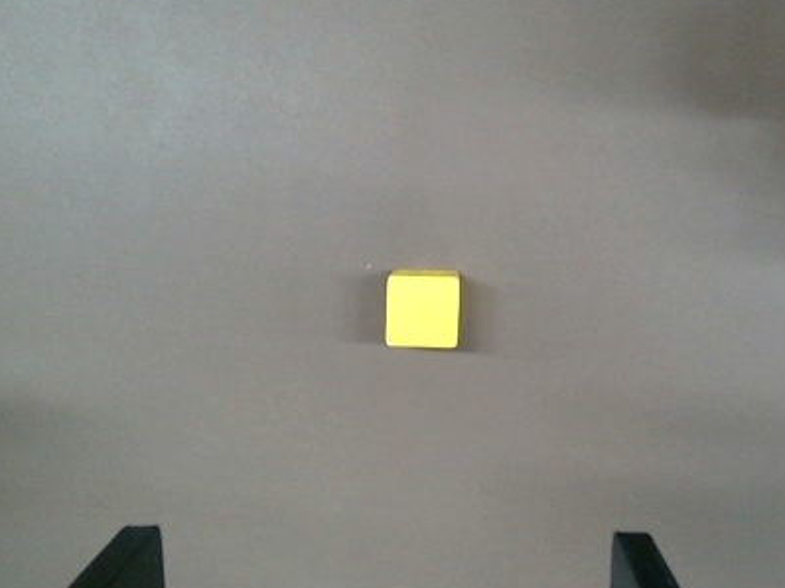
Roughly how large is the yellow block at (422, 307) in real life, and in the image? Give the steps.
True size ≈ 5.2 cm
Edges: (422, 271), (422, 346)
Size in pixels = 346 − 271 = 75 px
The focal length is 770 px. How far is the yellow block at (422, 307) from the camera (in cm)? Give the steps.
Depth = focal length × true size / size in pixels = 770 × 5.2 / 75 = 53.4 cm
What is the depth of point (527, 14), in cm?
55.5
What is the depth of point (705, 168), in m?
0.563
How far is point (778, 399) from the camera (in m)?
0.578
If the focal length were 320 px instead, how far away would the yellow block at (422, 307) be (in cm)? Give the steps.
Depth = focal length × true size / size in pixels = 320 × 5.2 / 75 = 22.2 cm
